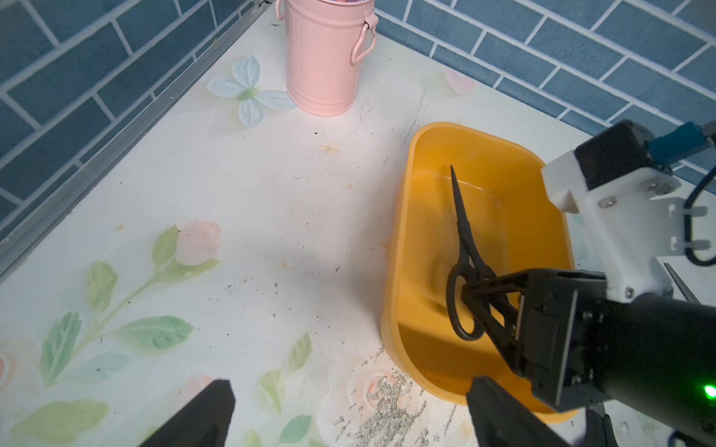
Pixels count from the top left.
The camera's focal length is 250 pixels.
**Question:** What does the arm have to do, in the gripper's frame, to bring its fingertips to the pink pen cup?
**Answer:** Left 21 mm, up 146 mm, forward 235 mm.

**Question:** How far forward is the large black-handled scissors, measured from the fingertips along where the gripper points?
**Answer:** About 141 mm.

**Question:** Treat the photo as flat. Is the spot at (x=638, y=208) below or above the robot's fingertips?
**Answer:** Above.

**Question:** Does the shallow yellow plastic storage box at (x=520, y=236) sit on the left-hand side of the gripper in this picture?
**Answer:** No.

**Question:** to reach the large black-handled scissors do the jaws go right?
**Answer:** Yes.

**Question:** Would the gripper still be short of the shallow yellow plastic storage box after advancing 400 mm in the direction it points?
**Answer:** No.

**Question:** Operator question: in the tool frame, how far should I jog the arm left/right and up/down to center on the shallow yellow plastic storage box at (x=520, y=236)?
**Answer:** Right 189 mm, down 40 mm.

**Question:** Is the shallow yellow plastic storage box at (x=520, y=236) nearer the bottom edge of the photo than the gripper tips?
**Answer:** No.

